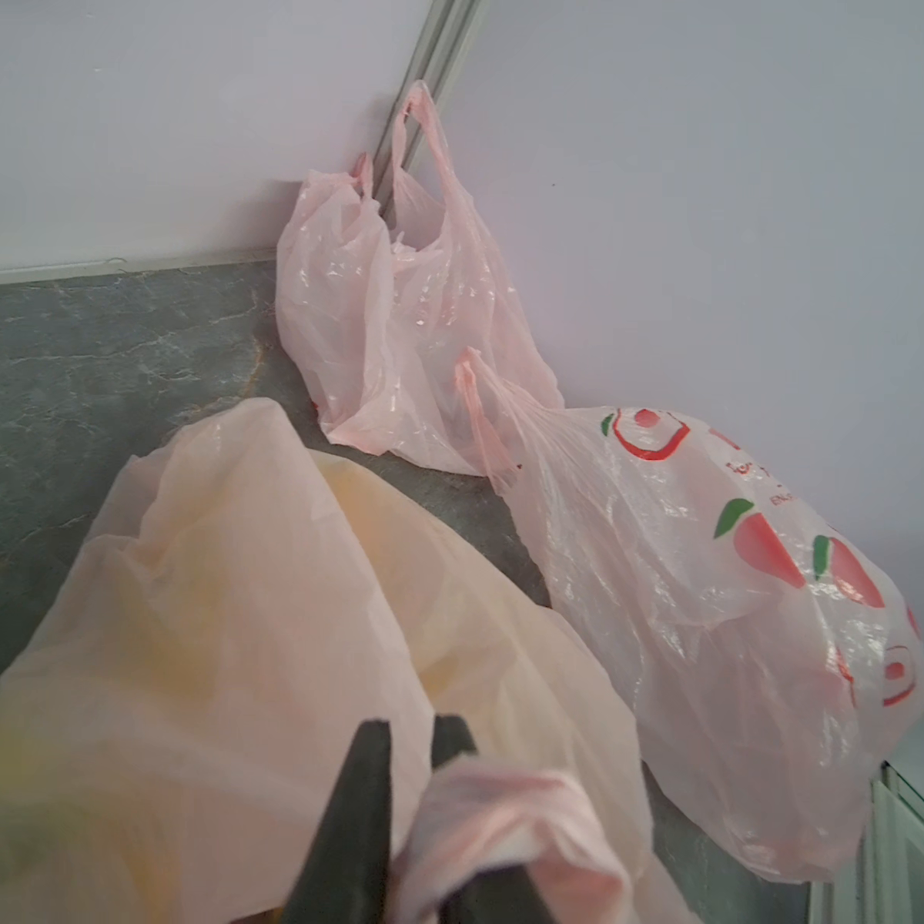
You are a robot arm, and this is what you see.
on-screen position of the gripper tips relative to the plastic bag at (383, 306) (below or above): below
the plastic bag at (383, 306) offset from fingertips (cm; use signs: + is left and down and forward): (+1.1, -0.2, +35.1)
